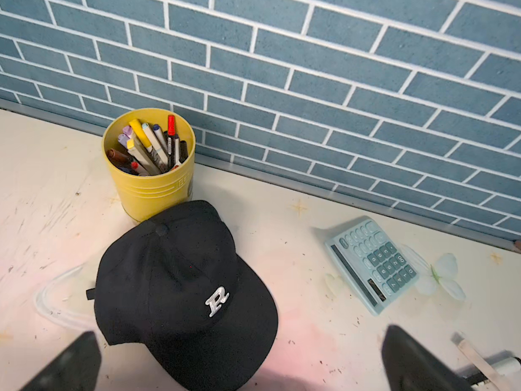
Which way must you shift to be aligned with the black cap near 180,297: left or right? left
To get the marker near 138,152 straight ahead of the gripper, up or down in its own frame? down
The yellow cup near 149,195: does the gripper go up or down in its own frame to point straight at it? down
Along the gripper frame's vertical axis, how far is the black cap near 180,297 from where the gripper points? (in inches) down: 7.0 in
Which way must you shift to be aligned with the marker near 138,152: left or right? left
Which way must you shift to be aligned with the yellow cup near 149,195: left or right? left
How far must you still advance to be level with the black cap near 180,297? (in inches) 7.0 in
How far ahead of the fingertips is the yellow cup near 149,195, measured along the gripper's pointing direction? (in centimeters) 26.1 cm
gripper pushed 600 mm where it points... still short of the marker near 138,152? no
